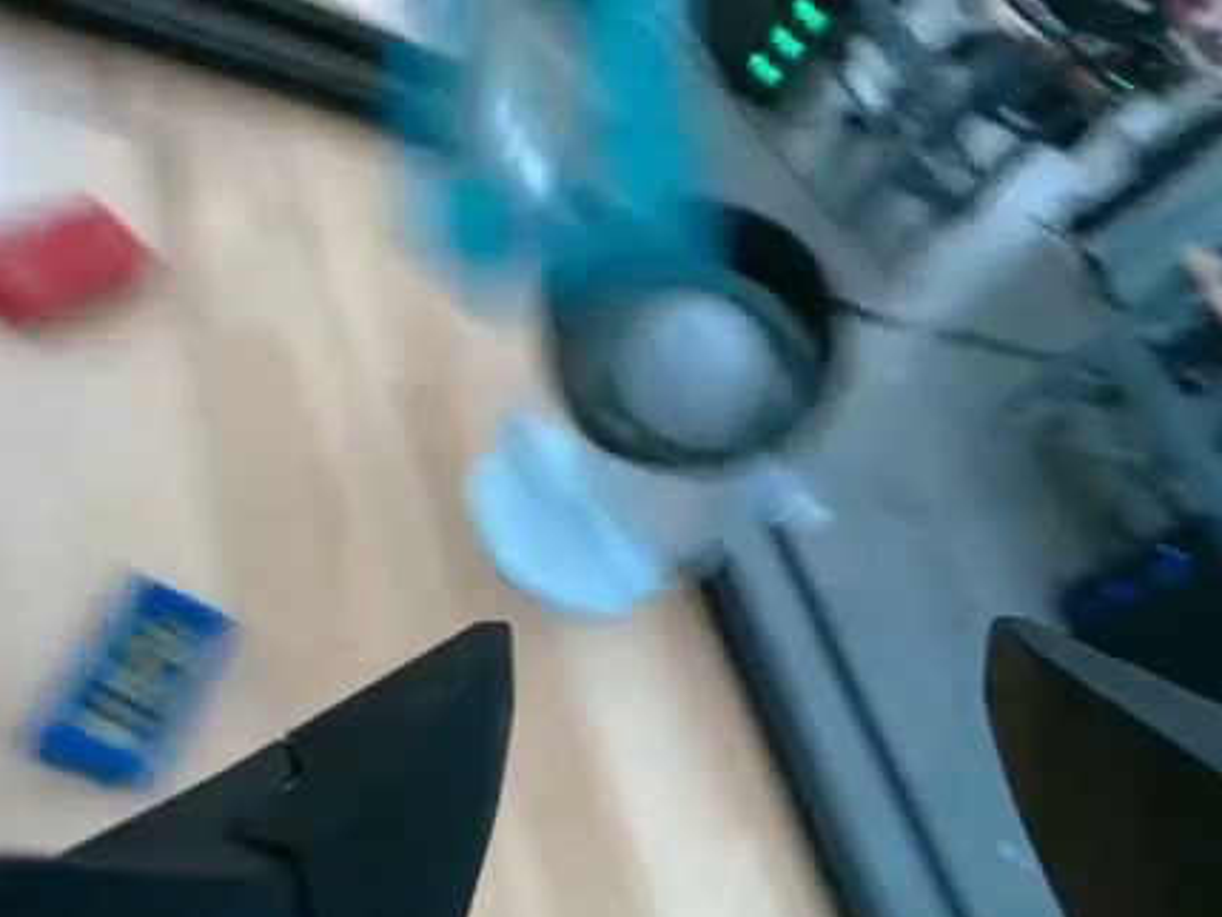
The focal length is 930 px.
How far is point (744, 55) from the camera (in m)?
3.395
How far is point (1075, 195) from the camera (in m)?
4.635
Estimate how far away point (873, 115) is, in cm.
350.7
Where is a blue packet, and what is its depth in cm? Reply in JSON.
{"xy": [132, 676], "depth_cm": 29.2}
